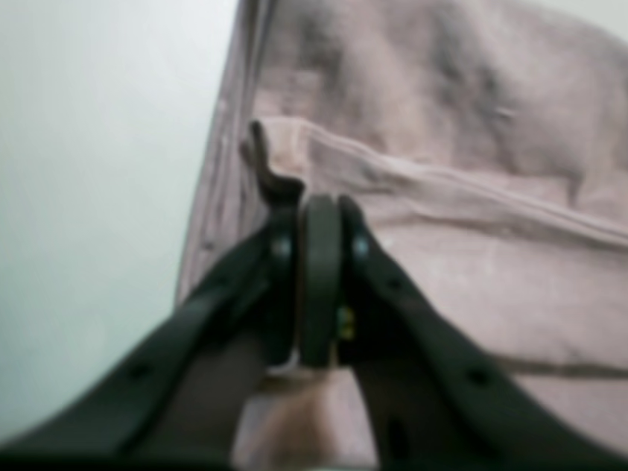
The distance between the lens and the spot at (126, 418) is fifty-four millimetres.
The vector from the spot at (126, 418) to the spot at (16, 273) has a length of eighty-eight millimetres.
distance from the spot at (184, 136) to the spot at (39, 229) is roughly fifty-one millimetres
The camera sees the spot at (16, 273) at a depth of one hundred fifteen millimetres.
